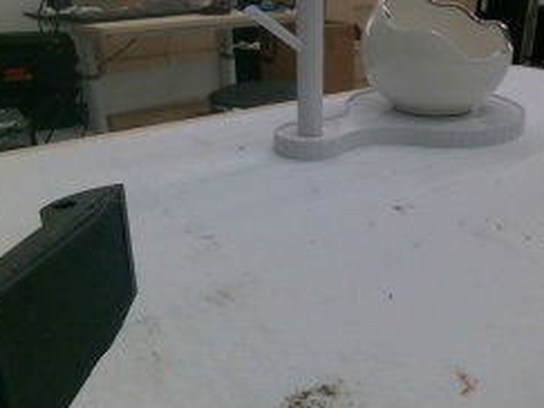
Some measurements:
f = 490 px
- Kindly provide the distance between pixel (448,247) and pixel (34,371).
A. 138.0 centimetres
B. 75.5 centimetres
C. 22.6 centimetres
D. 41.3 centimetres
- C. 22.6 centimetres
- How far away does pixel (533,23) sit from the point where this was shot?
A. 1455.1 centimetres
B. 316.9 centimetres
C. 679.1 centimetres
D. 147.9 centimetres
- B. 316.9 centimetres
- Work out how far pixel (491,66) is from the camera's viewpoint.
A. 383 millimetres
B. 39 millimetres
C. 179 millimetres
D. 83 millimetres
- A. 383 millimetres
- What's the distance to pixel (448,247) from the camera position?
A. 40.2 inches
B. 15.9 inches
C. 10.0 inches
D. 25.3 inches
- C. 10.0 inches
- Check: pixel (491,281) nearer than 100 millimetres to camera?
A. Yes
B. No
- B. No
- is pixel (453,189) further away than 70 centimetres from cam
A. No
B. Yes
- A. No
